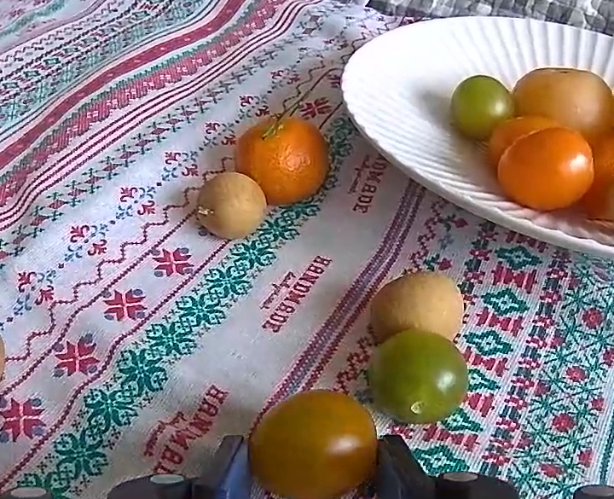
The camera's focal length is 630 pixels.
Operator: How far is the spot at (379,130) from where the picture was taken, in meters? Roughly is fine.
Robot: 0.24m
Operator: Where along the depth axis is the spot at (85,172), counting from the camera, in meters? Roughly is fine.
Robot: 0.27m
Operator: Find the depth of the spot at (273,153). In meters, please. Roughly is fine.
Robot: 0.25m
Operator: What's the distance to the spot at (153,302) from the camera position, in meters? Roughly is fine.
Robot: 0.22m
